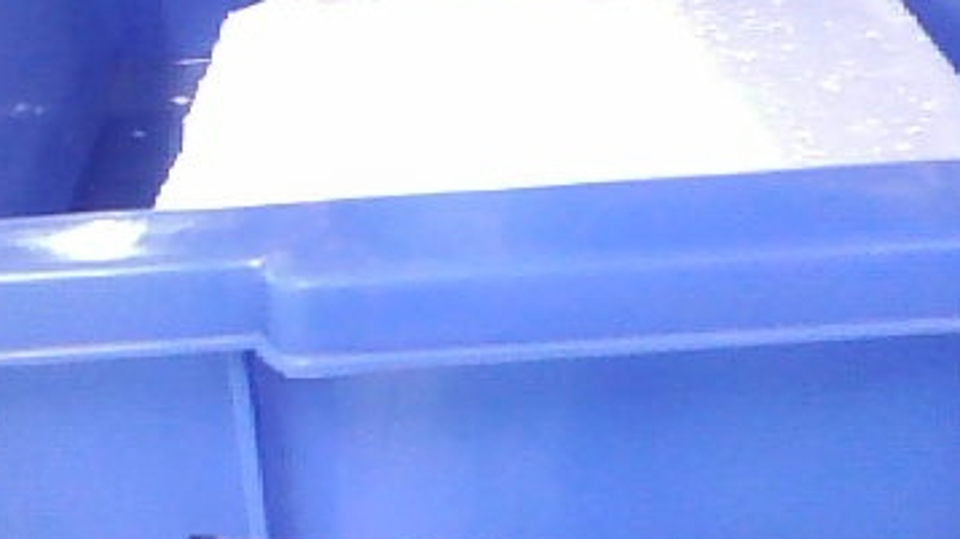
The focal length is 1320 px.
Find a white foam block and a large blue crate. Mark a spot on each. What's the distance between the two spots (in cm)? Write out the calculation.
White foam block: at (567, 84), depth ≈ 43.2 cm
Large blue crate: at (567, 435), depth ≈ 21.2 cm
Gap in the image plane ≈ 10.8 cm
Depth gap = 43.2 − 21.2 = 22.0 cm
Straight-line distance = √(gap in the image plane² + depth gap²) = √(10.8² + 22.0²) = 24.5 cm
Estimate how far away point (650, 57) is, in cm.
44.4
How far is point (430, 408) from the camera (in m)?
0.206
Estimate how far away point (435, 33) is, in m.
0.470
